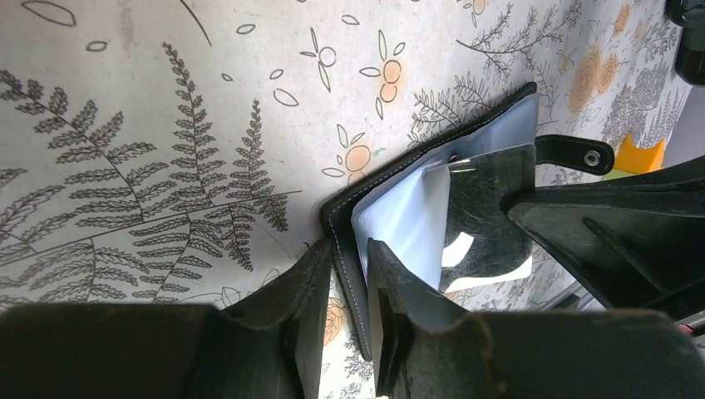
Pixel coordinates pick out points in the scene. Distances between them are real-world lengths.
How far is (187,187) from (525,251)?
18.3cm

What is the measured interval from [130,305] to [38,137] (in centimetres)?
7.6

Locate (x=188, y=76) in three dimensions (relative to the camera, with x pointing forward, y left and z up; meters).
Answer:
(0.097, 0.046, 0.035)

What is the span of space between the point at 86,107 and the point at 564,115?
0.916 ft

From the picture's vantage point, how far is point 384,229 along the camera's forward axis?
156 millimetres

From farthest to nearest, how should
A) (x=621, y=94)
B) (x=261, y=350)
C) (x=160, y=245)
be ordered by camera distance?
(x=621, y=94) → (x=160, y=245) → (x=261, y=350)

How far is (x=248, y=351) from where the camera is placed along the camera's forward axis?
46 millimetres

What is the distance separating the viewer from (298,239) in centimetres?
14.2

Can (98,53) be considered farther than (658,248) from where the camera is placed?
No

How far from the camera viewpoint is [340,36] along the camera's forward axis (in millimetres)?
122

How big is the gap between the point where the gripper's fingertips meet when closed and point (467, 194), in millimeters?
68

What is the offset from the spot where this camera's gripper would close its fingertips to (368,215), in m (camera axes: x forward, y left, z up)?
(-0.001, -0.008, 0.014)

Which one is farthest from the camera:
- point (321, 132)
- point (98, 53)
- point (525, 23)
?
point (525, 23)

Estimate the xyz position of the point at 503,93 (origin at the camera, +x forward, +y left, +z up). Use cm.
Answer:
(19.8, -8.3, 6.1)

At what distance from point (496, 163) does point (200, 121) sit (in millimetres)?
133

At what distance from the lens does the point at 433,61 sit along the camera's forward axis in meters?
0.154

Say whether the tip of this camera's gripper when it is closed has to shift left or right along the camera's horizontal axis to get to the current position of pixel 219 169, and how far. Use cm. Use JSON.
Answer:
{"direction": "left", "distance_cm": 4.0}

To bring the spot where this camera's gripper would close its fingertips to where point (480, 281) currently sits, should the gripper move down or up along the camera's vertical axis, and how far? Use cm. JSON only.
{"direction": "down", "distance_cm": 2.8}

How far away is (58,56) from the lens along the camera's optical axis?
0.261ft

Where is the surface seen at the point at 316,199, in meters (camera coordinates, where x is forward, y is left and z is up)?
(0.141, 0.015, 0.001)

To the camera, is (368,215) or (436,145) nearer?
(368,215)

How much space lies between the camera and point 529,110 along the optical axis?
20.2cm

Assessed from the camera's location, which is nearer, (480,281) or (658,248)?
(658,248)

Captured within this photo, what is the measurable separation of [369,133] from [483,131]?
0.074 metres

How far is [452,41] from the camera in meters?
0.158

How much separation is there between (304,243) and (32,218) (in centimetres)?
8.4

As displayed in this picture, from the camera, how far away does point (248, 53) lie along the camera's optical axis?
0.105 m
